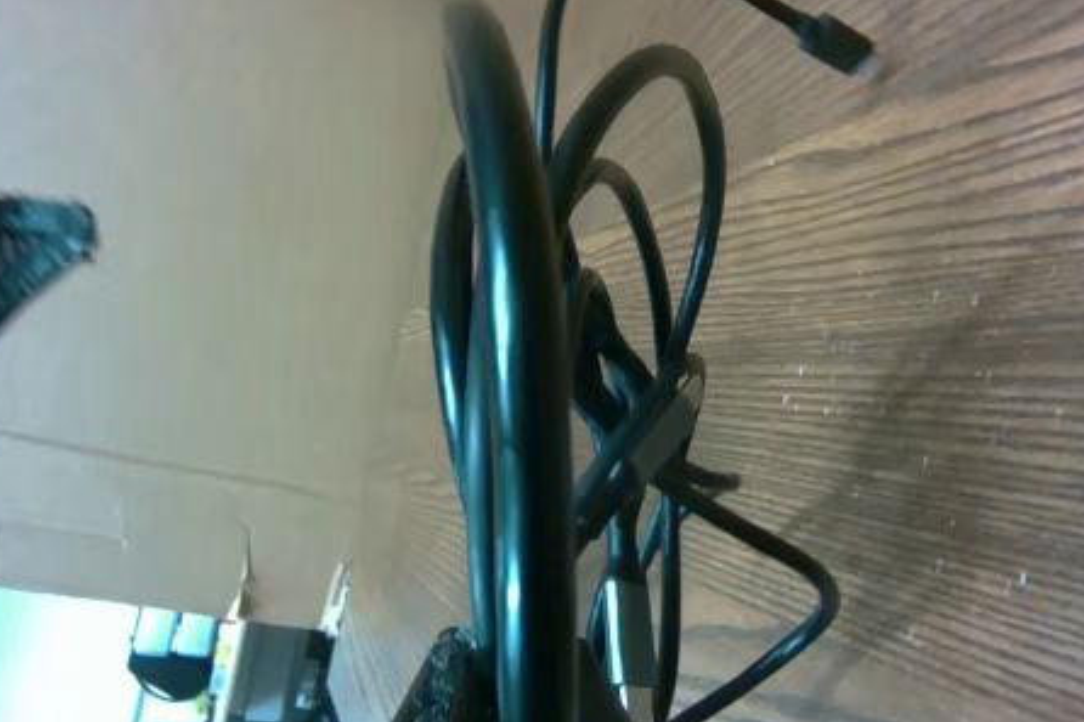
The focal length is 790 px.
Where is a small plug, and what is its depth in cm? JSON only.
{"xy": [834, 44], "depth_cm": 26.0}
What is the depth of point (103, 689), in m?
2.904
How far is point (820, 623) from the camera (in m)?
0.224
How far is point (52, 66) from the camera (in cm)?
78.8
